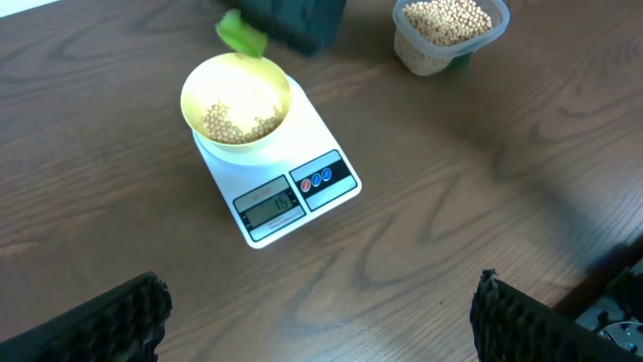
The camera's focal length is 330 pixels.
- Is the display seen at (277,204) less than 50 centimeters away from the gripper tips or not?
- Yes.
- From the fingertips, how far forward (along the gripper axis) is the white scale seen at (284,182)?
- About 10.7 inches, forward only.
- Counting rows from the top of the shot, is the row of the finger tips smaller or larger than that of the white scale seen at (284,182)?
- The row number is larger for the finger tips.
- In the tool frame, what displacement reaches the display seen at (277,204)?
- In the gripper's own frame, the offset from the fingertips to the display seen at (277,204) is 2.1 inches left, 4.6 inches down and 10.0 inches forward.
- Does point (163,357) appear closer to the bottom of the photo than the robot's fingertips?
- Yes.
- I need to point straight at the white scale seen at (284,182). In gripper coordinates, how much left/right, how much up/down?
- The sideways and vertical offset from the gripper's axis to the white scale seen at (284,182) is 1.8 inches left and 3.9 inches down.
